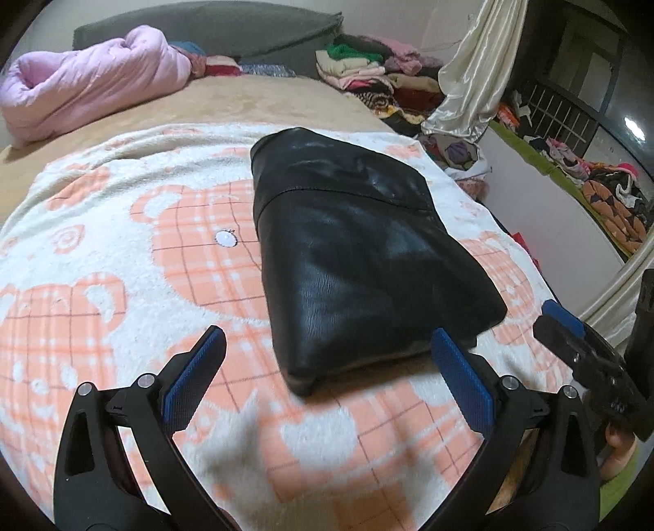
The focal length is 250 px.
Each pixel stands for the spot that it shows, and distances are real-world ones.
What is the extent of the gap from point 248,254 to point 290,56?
1887 millimetres

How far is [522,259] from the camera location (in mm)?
423

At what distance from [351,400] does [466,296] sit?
0.424ft

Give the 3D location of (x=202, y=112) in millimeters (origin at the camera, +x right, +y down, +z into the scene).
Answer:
(-362, -434, 577)

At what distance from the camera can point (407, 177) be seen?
0.916 feet

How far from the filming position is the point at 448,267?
18.9cm

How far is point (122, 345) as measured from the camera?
15.6cm

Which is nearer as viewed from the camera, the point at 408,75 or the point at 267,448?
the point at 267,448

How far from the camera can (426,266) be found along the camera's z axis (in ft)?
0.608

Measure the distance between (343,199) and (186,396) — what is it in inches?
7.39

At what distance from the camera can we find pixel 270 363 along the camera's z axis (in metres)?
0.195

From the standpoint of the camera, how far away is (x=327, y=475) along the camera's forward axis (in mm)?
137

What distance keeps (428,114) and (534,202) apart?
3.261 ft

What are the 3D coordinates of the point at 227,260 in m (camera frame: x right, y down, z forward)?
(-0.107, 0.000, 0.255)

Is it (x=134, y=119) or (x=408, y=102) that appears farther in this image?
(x=408, y=102)

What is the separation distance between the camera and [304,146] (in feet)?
0.858

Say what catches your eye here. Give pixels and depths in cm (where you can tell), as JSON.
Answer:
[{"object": "jacket", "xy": [351, 262], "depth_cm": 17.4}, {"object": "tan bed", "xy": [253, 102], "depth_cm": 72.8}, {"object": "pink quilt", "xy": [86, 82]}, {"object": "blanket", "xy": [122, 294], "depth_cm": 18.7}, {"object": "green sleeve", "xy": [621, 486]}, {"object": "cream curtain", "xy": [470, 74], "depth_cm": 124.2}]

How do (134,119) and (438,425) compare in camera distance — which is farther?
(134,119)
